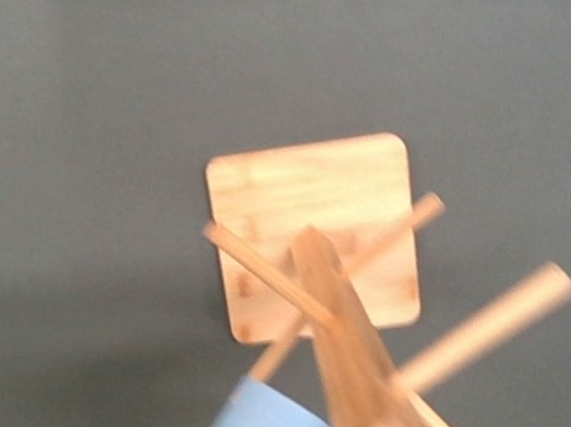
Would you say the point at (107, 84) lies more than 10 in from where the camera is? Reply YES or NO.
YES
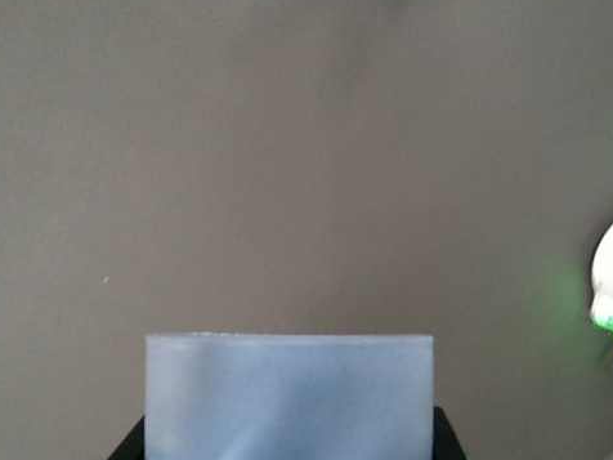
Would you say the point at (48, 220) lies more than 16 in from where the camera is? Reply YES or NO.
YES
